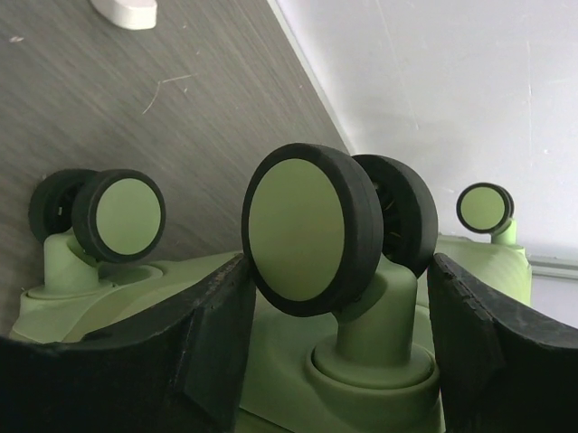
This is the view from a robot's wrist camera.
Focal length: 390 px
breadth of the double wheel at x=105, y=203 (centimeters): 4.6
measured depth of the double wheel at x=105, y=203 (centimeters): 20.4
